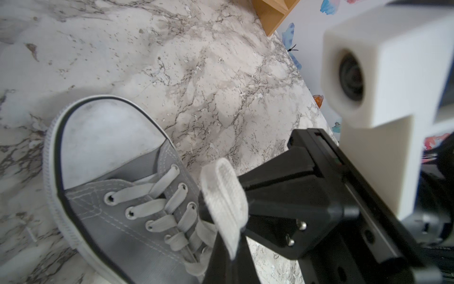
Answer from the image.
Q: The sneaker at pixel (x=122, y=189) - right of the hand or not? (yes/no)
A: No.
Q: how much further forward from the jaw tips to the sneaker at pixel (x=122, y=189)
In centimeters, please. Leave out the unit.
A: 2.0
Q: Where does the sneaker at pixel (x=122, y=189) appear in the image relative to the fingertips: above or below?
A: Above.
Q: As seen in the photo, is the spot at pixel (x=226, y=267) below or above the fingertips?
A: Below.
